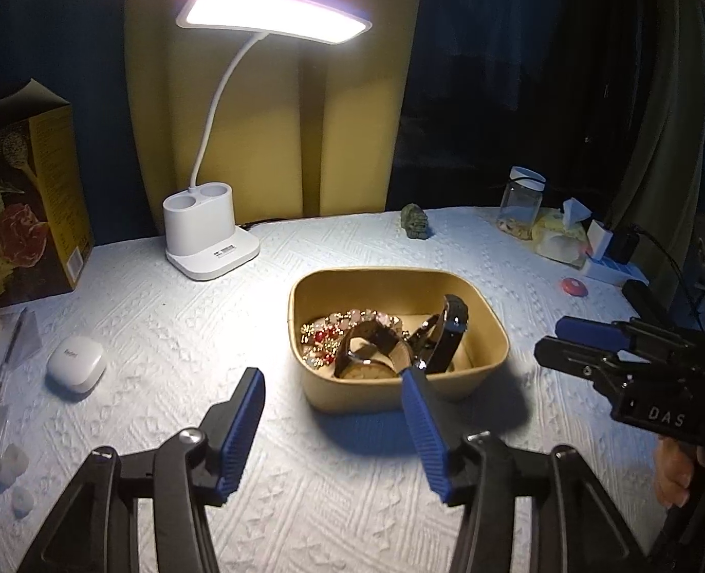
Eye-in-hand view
* **3D distance between pixel [111, 93] and pixel [520, 422]:** 587mm
* **Euclidean pixel [79, 419]–pixel [538, 257]:** 619mm
* **lens-to-pixel [271, 99] distance:** 335mm
* **pixel [111, 93] or pixel [331, 486] nearer camera:** Pixel [331, 486]
* **measured depth of pixel [520, 422]:** 225mm
* **pixel [79, 419] vs pixel [538, 257] nearer:** Pixel [79, 419]
* **pixel [384, 253] depth estimate:** 405mm
* **point-to-point distance pixel [384, 253]–pixel [271, 99]:** 248mm
